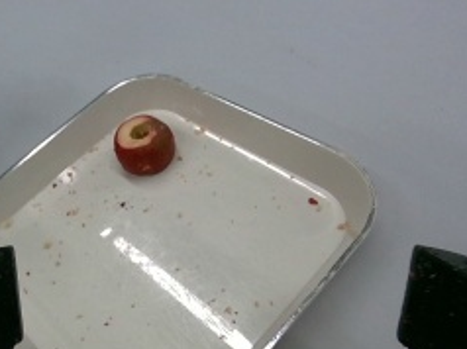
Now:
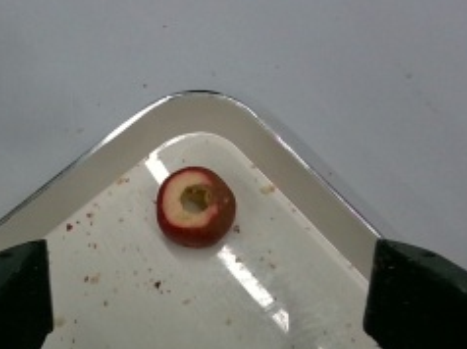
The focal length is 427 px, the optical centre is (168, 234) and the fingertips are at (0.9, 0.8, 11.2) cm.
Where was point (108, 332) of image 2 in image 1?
[87, 243]
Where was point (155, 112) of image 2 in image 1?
[111, 96]
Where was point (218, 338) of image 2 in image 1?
[173, 228]
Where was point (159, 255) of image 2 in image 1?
[123, 186]
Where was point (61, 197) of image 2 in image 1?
[43, 163]
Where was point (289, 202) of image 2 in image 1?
[216, 134]
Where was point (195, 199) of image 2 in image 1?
[140, 132]
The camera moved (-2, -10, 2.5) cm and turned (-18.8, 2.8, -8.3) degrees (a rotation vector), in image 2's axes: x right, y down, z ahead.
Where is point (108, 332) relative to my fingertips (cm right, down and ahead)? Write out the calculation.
In image 1: (87, 243)
Lens distortion: small
Corrected for the turn = (87, 243) rotated by (18.8, -2.8, 8.3) degrees = (70, 84)
Parallax in y = 84 - 332 = -248 px
Pixels from centre = 84 - 234 = -150 px
Depth = (focal length * move down - pixels from centre * move ahead) / parallax = (427 * (-10) - (-150) * 2.5) / (-248) = (-4270 - (-375)) / (-248) = -3895 / (-248) = 15.7 cm
Right of the camera = (x - centre x) * depth / focal length = (108 - 168) * 15.7 / 427 = -2.2 cm
Down from the camera = (y - centre y) * depth / focal length = (332 - 234) * 15.7 / 427 = 3.6 cm
Offset = (right, down, depth) - fingertips = (-2.2, 3.6, 15.7) - (0.9, 0.8, 11.2) = (-3.1, 2.8, 4.5) cm
Between the fingers? no
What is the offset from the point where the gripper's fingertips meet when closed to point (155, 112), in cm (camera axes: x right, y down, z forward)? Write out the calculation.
In image 1: (111, 96)
Lens distortion: small
Corrected for the turn = (111, 96) rotated by (18.8, -2.8, 8.3) degrees = (113, -96)
Parallax in y = -96 - 112 = -208 px
Pixels from centre = -96 - 234 = -330 px
Depth = (focal length * move down - pixels from centre * move ahead) / parallax = (427 * (-10) - (-330) * 2.5) / (-208) = (-4270 - (-825)) / (-208) = -3445 / (-208) = 16.6 cm
Right of the camera = (x - centre x) * depth / focal length = (155 - 168) * 16.6 / 427 = -0.5 cm
Down from the camera = (y - centre y) * depth / focal length = (112 - 234) * 16.6 / 427 = -4.7 cm
Offset = (right, down, depth) - fingertips = (-0.5, -4.7, 16.6) - (0.9, 0.8, 11.2) = (-1.4, -5.5, 5.4) cm
Between the fingers? no
